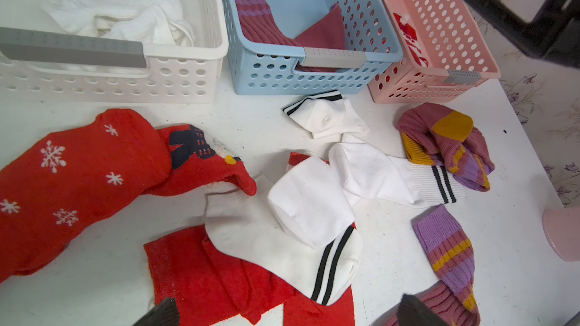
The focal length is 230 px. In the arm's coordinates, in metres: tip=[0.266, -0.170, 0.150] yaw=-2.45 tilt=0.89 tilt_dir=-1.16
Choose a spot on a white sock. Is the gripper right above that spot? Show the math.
White sock: at (278, 239)
Where the gripper would land: (244, 290)
Error right in the picture ≈ 0.031 m
Error up in the picture ≈ 0.043 m
Picture right, in the arm's axes = (cos(yaw), sin(yaw)) = (cos(-2.45), sin(-2.45)) = (-0.770, -0.638)
Picture up, in the arm's axes = (-sin(yaw), cos(yaw)) = (0.638, -0.770)
Move = error right × picture right + error up × picture up = 0.031 × (-0.770, -0.638) + 0.043 × (0.638, -0.770) = (0.004, -0.053) m
New position = tip + move = (0.266, -0.170) + (0.004, -0.053) = (0.270, -0.223) m
Length of the move = √(0.004² + (-0.053)²) = 0.053 m
Lined up (within 0.02 m)? 0.053 ≥ 0.02, so no
